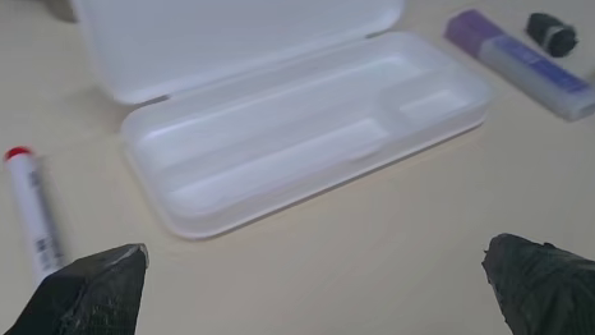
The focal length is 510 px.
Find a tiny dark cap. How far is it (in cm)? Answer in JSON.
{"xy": [552, 33], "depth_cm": 35.5}
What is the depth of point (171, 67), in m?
0.30
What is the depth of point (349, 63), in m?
0.34
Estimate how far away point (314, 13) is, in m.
0.33
